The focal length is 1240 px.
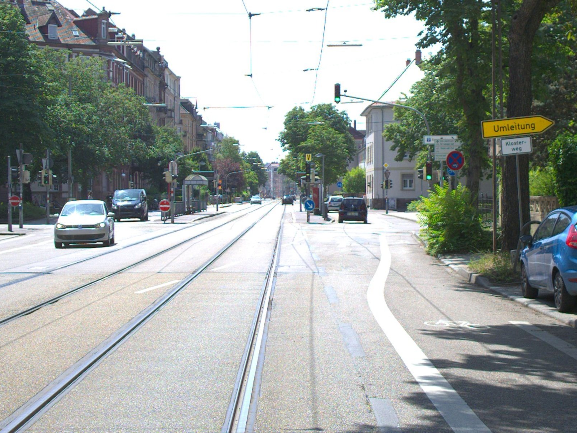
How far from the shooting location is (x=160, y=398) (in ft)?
30.0

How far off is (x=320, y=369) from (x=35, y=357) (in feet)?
8.81

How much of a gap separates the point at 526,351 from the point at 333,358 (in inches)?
90.8

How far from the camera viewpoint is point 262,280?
2166 centimetres

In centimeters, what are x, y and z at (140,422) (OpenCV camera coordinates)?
(-96, 133, 801)

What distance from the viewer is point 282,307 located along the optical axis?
652 inches

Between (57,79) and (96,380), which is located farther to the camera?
(57,79)

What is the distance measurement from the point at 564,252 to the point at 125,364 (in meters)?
8.50

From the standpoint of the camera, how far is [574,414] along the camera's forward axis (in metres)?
8.87

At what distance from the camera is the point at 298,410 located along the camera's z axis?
28.7 ft

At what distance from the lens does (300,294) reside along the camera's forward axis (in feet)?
61.2

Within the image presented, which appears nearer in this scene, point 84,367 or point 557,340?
point 84,367

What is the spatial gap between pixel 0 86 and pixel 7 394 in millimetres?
66938

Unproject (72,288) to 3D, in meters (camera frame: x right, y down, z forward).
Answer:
(-3.43, 1.14, 19.60)

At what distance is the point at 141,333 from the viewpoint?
13.6 meters

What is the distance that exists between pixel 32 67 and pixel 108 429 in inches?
2859

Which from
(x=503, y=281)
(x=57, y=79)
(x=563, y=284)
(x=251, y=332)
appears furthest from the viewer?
(x=57, y=79)

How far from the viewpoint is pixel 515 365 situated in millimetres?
11369

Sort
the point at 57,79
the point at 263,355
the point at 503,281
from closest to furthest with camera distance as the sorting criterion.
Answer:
the point at 263,355 → the point at 503,281 → the point at 57,79

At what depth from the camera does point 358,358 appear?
1145cm

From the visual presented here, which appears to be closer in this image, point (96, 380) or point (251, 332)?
point (96, 380)

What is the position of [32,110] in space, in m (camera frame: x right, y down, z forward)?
(-15.72, -6.45, 76.01)

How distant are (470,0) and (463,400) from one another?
2360 centimetres
